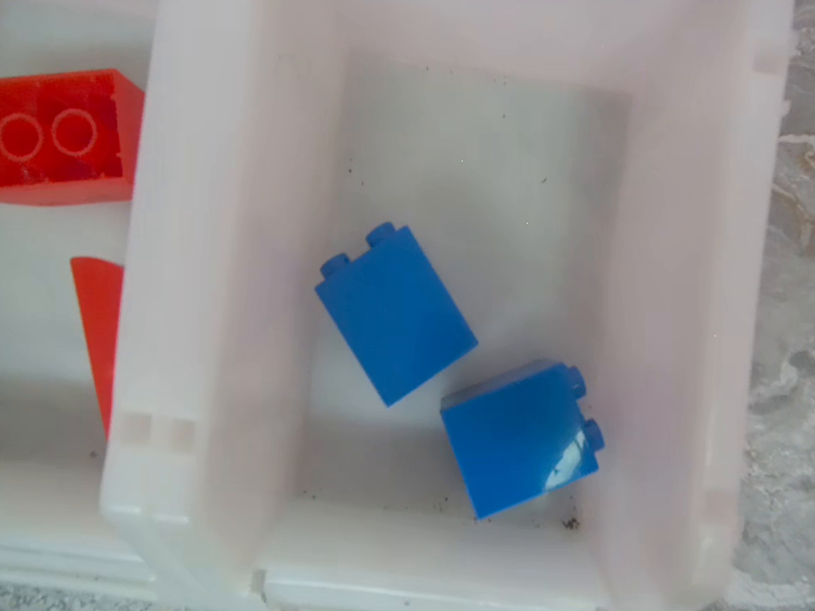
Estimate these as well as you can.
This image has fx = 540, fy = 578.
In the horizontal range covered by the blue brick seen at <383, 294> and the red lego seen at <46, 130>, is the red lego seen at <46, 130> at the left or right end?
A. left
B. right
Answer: A. left
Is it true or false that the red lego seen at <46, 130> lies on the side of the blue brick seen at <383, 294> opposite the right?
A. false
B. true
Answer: B. true
